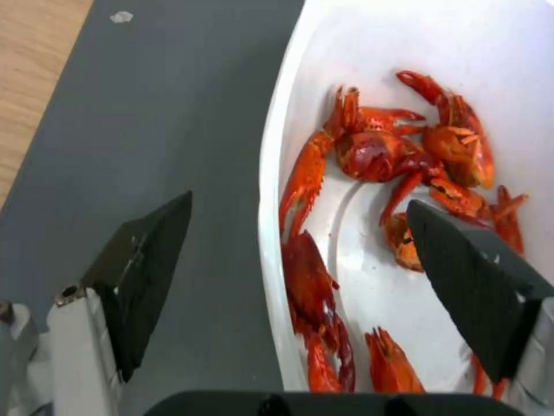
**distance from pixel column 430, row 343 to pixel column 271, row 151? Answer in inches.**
It's about 6.3 in.

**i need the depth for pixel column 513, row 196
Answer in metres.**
Looks like 0.194 m.

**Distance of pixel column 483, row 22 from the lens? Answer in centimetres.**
About 16.4 cm from the camera.

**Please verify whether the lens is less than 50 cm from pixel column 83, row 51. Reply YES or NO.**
YES

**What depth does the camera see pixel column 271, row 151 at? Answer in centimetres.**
Somewhere near 10.3 cm.

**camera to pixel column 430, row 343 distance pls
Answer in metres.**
0.189 m.

